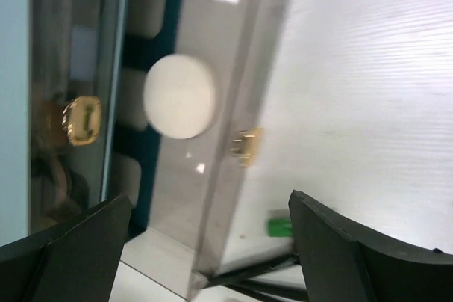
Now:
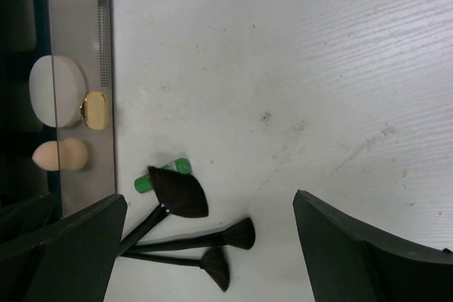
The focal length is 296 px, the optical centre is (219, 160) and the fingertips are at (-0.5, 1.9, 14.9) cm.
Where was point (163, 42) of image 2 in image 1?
[343, 84]
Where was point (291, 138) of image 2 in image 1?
out of view
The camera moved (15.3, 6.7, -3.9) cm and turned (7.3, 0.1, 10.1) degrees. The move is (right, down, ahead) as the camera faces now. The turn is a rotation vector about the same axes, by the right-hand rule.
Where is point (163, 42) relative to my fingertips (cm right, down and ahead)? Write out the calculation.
In image 1: (343, 84)
Lens distortion: small
With the camera's turn undone = (343, 84) rotated by (-7.3, -0.1, -10.1) degrees = (327, 103)
Shift in x = 327 - 163 = 164 px
Pixels from centre = 327 - 219 = 108 px
Depth = (focal length * move right - pixels from centre * move ahead) / shift = (296 * 15.3 - 108 * (-3.9)) / 164 = (4528.8 - (-421.2)) / 164 = 4950 / 164 = 30.2 cm
Right of the camera ≈ -5.7 cm
Down from the camera ≈ -12.2 cm
Offset = (right, down, depth) - fingertips = (-5.7, -12.2, 30.2) - (-0.5, 1.9, 14.9) = (-5.2, -14.1, 15.3) cm
Between the fingers? no
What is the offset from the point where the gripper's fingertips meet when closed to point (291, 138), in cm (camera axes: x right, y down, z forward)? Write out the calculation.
In image 1: out of view, so can't triangulate
Depth ≈ 25.7 cm
Right of the camera = (x - centre x) * depth / focal length = (291 - 219) * 25.7 / 296 = 6.3 cm
Down from the camera = (y - centre y) * depth / focal length = (138 - 160) * 25.7 / 296 = -1.9 cm
Offset = (right, down, depth) - fingertips = (6.3, -1.9, 25.7) - (-0.5, 1.9, 14.9) = (6.8, -3.8, 10.8) cm
Between the fingers? no
